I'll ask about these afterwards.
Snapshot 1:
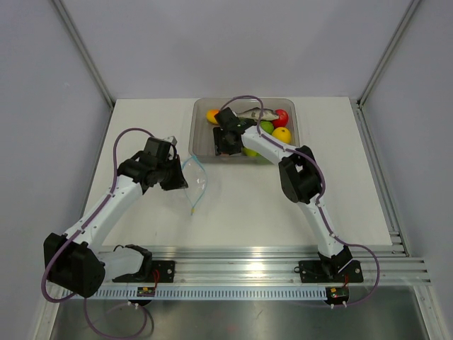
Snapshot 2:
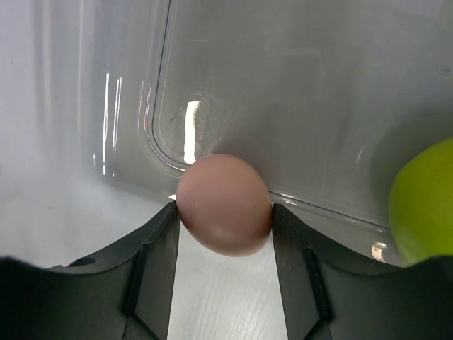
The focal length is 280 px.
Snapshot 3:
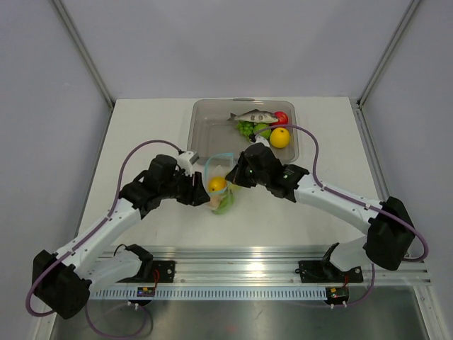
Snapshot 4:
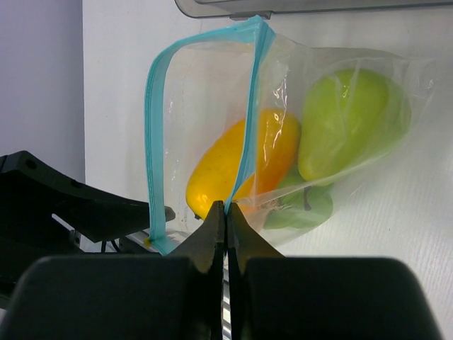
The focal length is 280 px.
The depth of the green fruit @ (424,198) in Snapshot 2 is 11.0 cm.
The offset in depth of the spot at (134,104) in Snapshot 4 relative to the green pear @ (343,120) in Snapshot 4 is 25.5 cm.
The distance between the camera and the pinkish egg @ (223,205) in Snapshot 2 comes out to 12.8 cm.
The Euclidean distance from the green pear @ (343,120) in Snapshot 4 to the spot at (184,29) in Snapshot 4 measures 27.3 cm.
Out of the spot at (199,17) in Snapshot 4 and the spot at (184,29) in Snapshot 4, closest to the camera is the spot at (199,17) in Snapshot 4.
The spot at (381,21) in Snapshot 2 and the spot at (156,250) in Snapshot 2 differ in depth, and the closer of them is the spot at (156,250) in Snapshot 2.
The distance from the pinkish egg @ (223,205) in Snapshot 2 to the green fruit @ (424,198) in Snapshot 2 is 8.3 cm.
